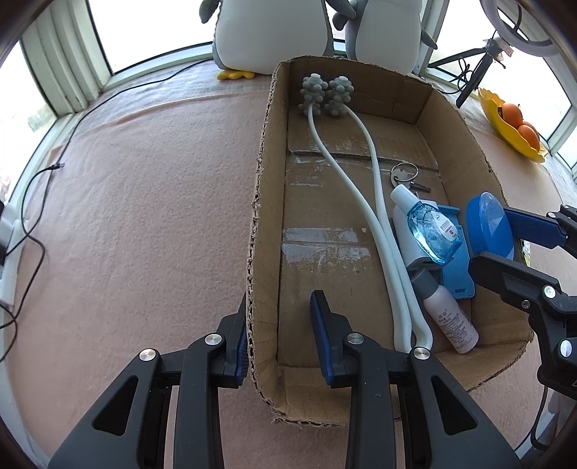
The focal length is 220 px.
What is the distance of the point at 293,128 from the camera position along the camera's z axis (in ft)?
0.620

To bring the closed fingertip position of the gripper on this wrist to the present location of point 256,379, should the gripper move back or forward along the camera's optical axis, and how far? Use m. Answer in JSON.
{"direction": "back", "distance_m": 0.064}

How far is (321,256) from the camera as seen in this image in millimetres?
143

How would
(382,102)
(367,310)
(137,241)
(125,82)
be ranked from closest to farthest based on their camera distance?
(367,310) → (137,241) → (382,102) → (125,82)

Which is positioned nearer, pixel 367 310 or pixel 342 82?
pixel 367 310

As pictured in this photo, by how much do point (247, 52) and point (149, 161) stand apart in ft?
0.635

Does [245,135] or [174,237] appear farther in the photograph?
[245,135]

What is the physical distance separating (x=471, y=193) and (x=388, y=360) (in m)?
0.160

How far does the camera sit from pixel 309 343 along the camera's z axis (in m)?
0.121

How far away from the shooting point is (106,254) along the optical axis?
0.472 feet

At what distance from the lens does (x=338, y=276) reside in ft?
0.450

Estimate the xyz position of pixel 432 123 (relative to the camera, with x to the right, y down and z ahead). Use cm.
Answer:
(15.8, -12.6, 17.6)

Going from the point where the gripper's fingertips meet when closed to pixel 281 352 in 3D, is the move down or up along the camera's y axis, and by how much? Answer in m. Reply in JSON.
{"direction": "down", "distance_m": 0.030}

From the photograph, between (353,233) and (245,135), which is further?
(245,135)

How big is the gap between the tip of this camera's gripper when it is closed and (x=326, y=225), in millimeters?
58

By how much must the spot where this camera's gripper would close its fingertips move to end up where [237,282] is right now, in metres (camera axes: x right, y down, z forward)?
(-0.031, -0.008, 0.009)

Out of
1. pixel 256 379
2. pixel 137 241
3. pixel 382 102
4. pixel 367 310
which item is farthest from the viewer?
pixel 382 102

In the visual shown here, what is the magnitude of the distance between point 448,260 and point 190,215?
18.0cm

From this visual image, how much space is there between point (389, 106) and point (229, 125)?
0.175 m

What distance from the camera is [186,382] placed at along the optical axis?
0.054 meters

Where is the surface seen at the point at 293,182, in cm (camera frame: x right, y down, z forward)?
(0.6, -4.5, 16.8)

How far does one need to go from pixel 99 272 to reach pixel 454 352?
0.920 ft

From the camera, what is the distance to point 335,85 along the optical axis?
164 millimetres

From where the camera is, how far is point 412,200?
120 mm

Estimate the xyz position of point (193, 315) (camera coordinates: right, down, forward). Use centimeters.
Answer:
(-5.9, 4.8, 13.0)

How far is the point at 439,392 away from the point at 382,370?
0.93 inches

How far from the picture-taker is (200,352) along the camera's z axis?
69mm
